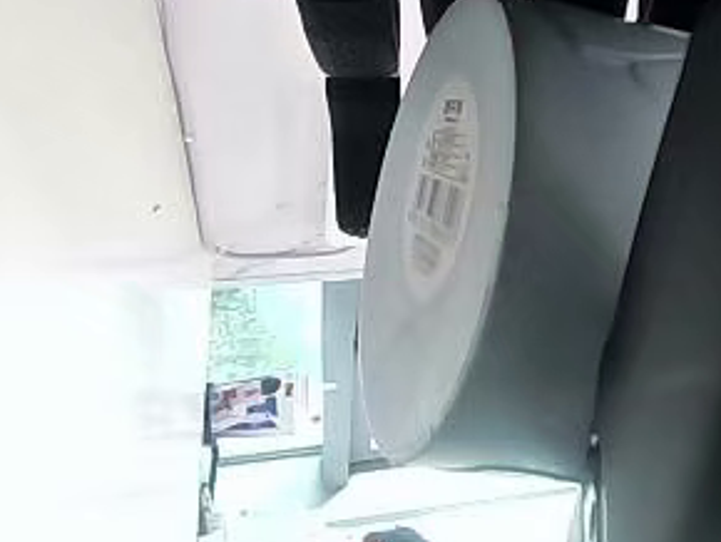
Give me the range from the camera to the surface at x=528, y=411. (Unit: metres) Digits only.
0.074
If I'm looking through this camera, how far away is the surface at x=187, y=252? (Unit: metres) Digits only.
0.861
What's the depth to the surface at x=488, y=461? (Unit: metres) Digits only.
0.079
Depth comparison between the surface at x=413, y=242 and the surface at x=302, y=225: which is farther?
surface at x=302, y=225
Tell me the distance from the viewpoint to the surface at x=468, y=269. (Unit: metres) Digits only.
0.075
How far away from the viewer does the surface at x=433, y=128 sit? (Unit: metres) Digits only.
0.093
